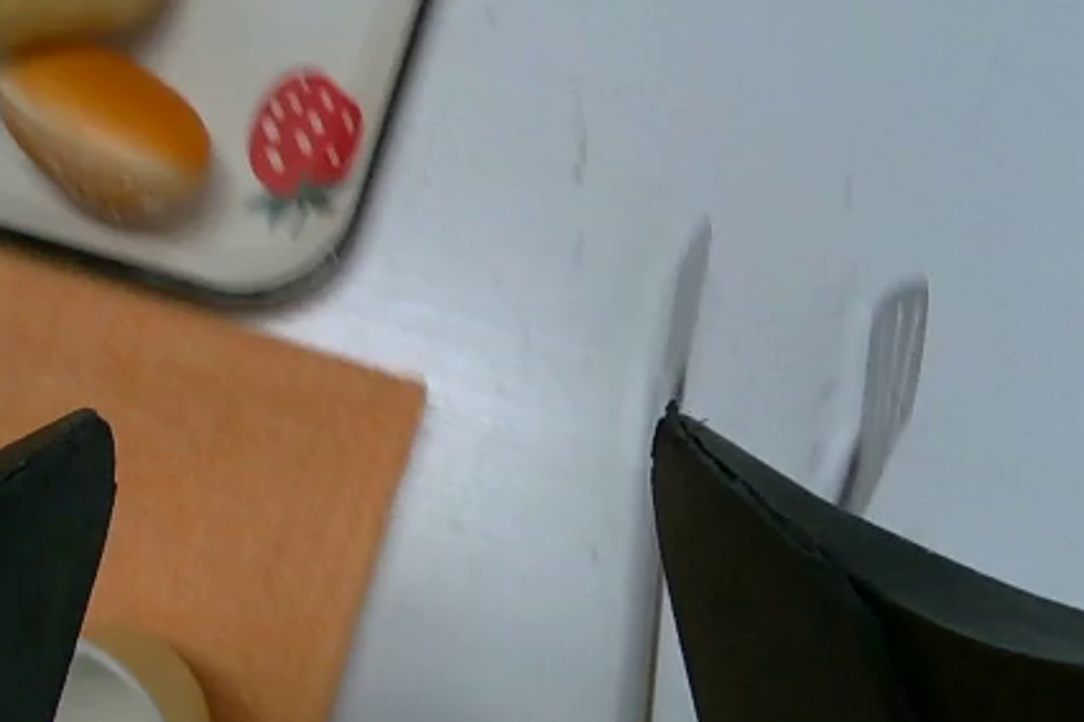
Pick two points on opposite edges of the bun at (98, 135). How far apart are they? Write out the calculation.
Actual span ≈ 5.1 cm
Opposite edges: (54, 180), (156, 77)
Span in pixels = √((156 - 54)² + (180 - 77)²) = 145 px
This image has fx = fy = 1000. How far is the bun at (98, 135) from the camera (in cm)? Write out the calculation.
Distance from the camera = focal length × actual span / span in pixels = 1000 × 5.1 / 145 = 35.2 cm
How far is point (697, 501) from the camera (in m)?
0.127
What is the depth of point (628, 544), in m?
0.366
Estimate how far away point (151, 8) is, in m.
0.382
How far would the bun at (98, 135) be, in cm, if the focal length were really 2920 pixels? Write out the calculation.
Distance from the camera = focal length × actual span / span in pixels = 2920 × 5.1 / 145 = 102.7 cm
